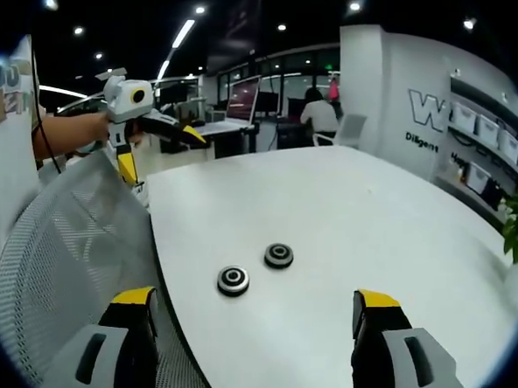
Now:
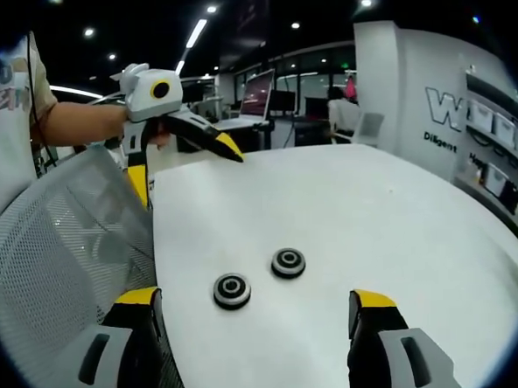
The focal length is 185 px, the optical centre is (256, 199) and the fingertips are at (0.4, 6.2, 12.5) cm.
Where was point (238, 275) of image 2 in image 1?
[238, 267]
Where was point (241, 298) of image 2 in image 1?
[242, 286]
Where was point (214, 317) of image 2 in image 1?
[219, 303]
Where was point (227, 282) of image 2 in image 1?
[229, 273]
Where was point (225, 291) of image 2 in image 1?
[228, 280]
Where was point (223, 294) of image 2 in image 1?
[226, 283]
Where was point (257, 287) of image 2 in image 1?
[253, 277]
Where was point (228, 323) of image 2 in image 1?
[232, 310]
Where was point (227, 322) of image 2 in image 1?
[230, 308]
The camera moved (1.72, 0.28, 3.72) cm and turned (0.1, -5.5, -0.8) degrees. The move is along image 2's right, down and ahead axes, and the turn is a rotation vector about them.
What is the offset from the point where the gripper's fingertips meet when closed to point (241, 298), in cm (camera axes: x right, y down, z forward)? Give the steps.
Same point in image 1: (242, 286)
Lens distortion: large, but it has little effect on this depth
With the camera's turn undone = (242, 286) rotated by (-0.1, 5.5, 0.8) degrees = (259, 286)
Disparity in x = 259 - 241 = 18 px
Pixels from centre = 259 - 256 = 3 px
Depth = (focal length * move right - pixels from centre * move ahead) / disparity = (185 * 1.72 - 3 * 3.72) / 18 = (318.2 - 11.16) / 18 = 307.04 / 18 = 17.1 cm
Right of the camera: about -1.5 cm
Down from the camera: about 10.2 cm
From the fingertips = (right, down, depth) - fingertips = (-1.5, 10.2, 17.1) - (0.4, 6.2, 12.5) = (-1.9, 4.0, 4.6) cm
Between the fingers? no
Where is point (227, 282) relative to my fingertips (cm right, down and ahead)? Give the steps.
Same point in image 1: (229, 273)
Lens distortion: small
With the camera's turn undone = (229, 273) rotated by (-0.1, 5.5, 0.8) degrees = (246, 272)
Disparity in x = 246 - 227 = 19 px
Pixels from centre = 246 - 256 = -10 px
Depth = (focal length * move right - pixels from centre * move ahead) / disparity = (185 * 1.72 - (-10) * 3.72) / 19 = (318.2 - (-37.2)) / 19 = 355.4 / 19 = 18.7 cm
Right of the camera: about -3.2 cm
Down from the camera: about 9.1 cm
From the fingertips = (right, down, depth) - fingertips = (-3.2, 9.1, 18.7) - (0.4, 6.2, 12.5) = (-3.6, 2.9, 6.2) cm
Between the fingers? no
